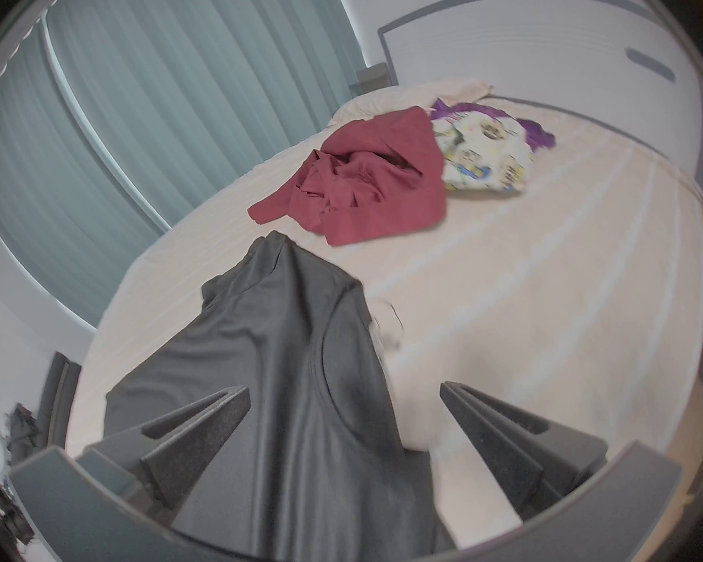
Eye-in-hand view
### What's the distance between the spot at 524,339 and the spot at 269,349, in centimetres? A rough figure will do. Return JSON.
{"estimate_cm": 22}

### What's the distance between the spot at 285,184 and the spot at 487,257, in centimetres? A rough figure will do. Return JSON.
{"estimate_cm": 35}

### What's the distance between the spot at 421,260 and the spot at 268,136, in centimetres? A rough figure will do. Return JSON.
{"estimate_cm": 147}

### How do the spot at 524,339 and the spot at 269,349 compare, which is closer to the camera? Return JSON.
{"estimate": "spot at 524,339"}

